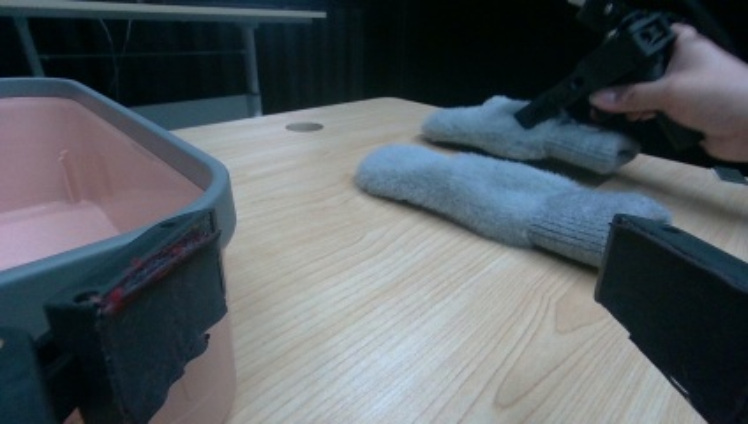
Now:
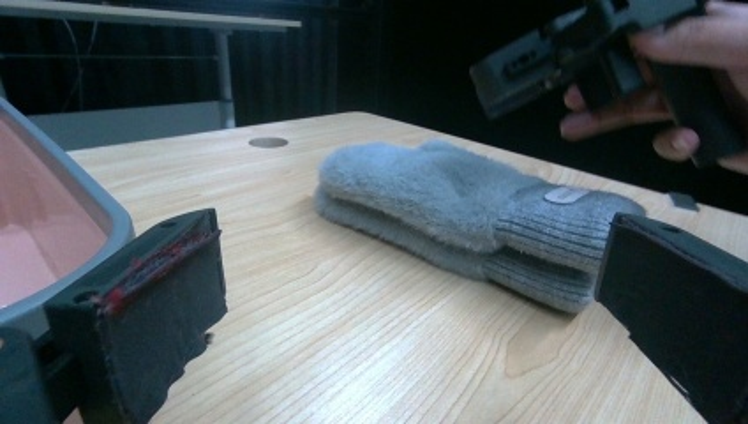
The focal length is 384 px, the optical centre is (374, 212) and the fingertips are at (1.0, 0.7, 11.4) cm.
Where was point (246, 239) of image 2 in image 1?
[294, 212]
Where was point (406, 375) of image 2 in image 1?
[460, 329]
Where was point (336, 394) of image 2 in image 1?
[395, 345]
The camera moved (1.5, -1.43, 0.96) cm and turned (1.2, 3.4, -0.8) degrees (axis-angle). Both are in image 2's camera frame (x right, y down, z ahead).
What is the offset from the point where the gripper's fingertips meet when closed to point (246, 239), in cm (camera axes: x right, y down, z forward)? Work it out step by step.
Match in image 1: (294, 212)
Lens distortion: small
With the camera's turn undone = (294, 212) rotated by (-1.2, -3.4, 0.8) degrees = (270, 219)
Disparity in x = 270 − 246 = 24 px
Pixels from centre = 270 − 374 = -104 px
Depth = (focal length × move right − pixels from centre × move ahead) / disparity = (384 × 1.5 − (-104) × 0.96) / 24 = (576 − (-99.84)) / 24 = 675.84 / 24 = 28.2 cm
Right of the camera = (x − centre x) × depth / focal length = (246 − 374) × 28.2 / 384 = -9.4 cm
Down from the camera = (y − centre y) × depth / focal length = (239 − 212) × 28.2 / 384 = 2.0 cm
From the fingertips = (right, down, depth) − fingertips = (-9.4, 2.0, 28.2) − (1.0, 0.7, 11.4) = (-10.4, 1.3, 16.8) cm
Between the fingers? no
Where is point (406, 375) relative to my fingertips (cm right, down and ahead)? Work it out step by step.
Match in image 1: (460, 329)
Lens distortion: small
With the camera's turn undone = (460, 329) rotated by (-1.2, -3.4, 0.8) degrees = (435, 337)
Disparity in y = 337 − 375 = -38 px
Pixels from centre = 337 − 212 = 125 px
Depth = (focal length × move down − pixels from centre × move ahead) / disparity = (384 × (-1.43) − 125 × 0.96) / (-38) = (-549.12 − 120) / (-38) = -669.12 / (-38) = 17.6 cm
Right of the camera = (x − centre x) × depth / focal length = (406 − 374) × 17.6 / 384 = 1.5 cm
Down from the camera = (y − centre y) × depth / focal length = (375 − 212) × 17.6 / 384 = 7.5 cm
From the fingertips = (right, down, depth) − fingertips = (1.5, 7.5, 17.6) − (1.0, 0.7, 11.4) = (0.5, 6.8, 6.2) cm
Between the fingers? no
